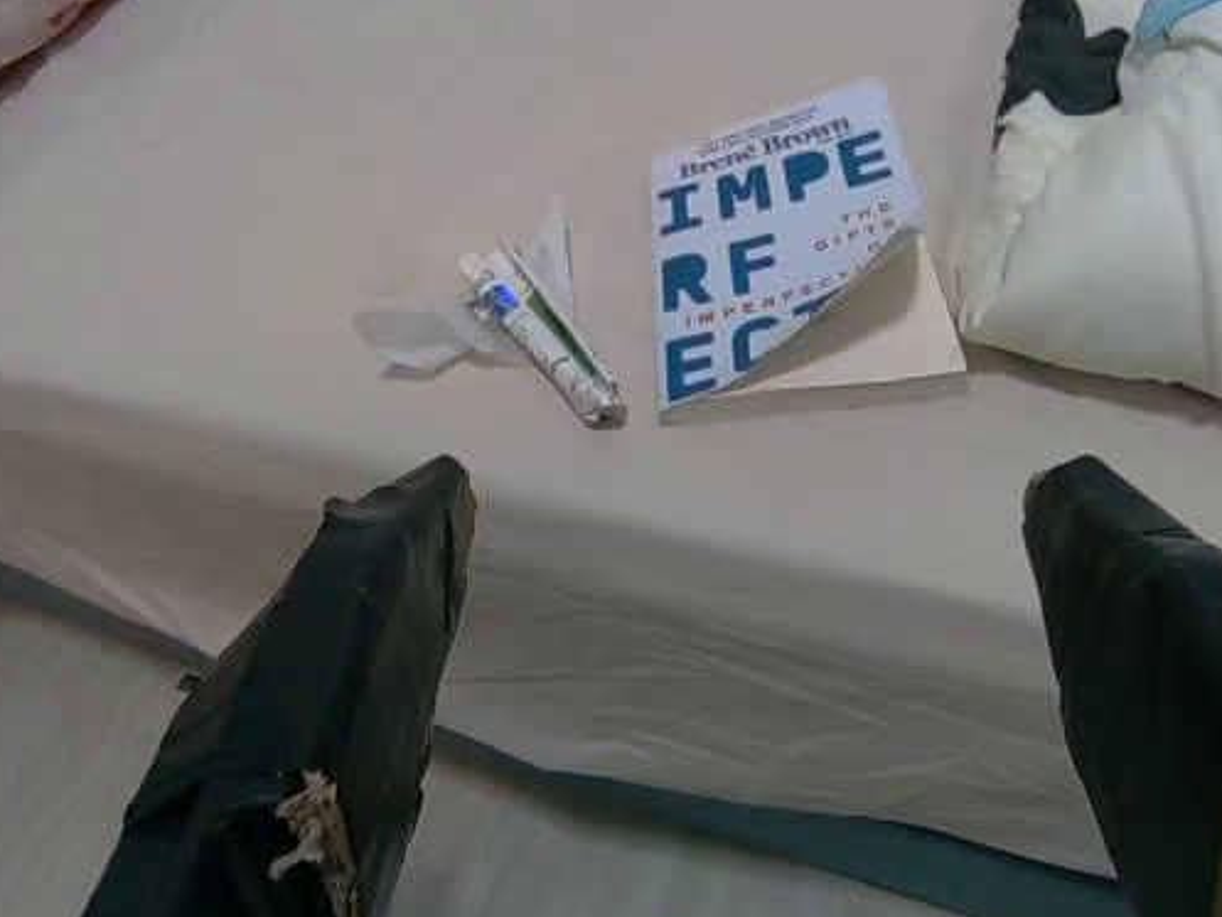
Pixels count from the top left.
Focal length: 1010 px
Operator: Is the book farther from the right or left edge of the photo?
(A) right (B) left
Robot: B
Operator: Which half of the photo could be discarded by mistake without losing the book, right or left?
(A) right (B) left
Robot: B
